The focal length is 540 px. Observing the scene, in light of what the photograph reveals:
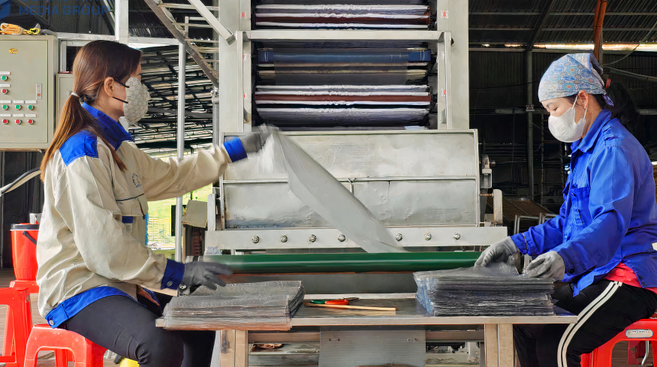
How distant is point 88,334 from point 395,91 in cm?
219

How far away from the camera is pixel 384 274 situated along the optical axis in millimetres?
2413

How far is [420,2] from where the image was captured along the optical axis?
339 cm

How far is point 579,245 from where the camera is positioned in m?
1.69

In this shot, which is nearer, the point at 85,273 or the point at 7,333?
the point at 85,273

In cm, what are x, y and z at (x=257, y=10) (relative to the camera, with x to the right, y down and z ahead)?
(-43, -106, 328)

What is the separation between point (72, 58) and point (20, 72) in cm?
107

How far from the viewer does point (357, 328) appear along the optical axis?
2566 mm

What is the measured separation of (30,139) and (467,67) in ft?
10.9

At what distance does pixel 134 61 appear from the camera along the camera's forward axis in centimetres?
206

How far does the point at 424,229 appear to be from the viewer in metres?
2.88

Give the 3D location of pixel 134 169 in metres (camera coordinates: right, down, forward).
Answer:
(-0.74, -0.05, 2.06)

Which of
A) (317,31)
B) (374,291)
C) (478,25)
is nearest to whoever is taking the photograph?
(374,291)

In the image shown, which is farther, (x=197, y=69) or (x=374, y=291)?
(x=197, y=69)

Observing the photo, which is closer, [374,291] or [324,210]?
[324,210]

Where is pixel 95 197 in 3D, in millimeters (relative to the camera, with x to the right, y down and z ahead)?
(-738, 43, 1719)

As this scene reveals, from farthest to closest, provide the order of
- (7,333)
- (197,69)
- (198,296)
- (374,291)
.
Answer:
(197,69) → (7,333) → (374,291) → (198,296)

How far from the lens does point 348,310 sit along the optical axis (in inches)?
67.4

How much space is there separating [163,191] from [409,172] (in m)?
1.36

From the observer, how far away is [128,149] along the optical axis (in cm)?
211

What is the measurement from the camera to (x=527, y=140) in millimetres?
15230

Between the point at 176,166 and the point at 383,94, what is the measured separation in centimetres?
148

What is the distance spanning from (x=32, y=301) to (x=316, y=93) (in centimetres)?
575
